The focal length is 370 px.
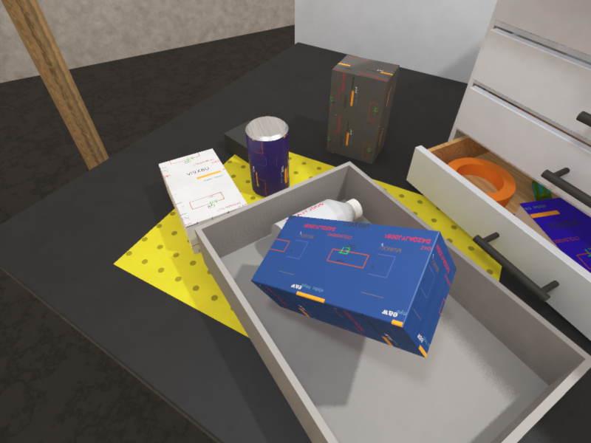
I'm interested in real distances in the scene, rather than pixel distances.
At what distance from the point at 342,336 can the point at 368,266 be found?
160mm

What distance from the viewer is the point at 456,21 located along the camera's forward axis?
846mm

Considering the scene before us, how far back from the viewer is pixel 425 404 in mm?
396

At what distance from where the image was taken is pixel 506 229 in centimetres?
49.1

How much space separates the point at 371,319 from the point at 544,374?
0.258m

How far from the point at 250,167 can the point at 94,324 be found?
1.030 ft

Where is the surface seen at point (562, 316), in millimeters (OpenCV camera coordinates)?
(344, 122, 472)

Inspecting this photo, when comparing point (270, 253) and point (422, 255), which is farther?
point (270, 253)

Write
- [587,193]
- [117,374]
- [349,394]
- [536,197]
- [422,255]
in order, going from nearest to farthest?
[422,255] → [349,394] → [587,193] → [536,197] → [117,374]

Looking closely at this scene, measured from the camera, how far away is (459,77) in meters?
0.919

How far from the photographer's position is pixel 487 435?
1.233 feet

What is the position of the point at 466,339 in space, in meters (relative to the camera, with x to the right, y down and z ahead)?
(0.209, 0.144, 0.448)

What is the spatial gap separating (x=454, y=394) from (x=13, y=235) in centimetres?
65.9

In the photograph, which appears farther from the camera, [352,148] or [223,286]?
[352,148]

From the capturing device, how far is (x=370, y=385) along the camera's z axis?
410mm

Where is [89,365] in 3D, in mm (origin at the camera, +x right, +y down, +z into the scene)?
(-695, 486, 1235)

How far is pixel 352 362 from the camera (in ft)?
1.405

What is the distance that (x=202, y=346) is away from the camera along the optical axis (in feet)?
1.463

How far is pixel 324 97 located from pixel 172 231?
19.80 inches

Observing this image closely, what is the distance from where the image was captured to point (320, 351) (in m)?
0.438

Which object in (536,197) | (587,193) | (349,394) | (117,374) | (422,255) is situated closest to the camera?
(422,255)

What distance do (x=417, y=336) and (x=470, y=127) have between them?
0.416 m
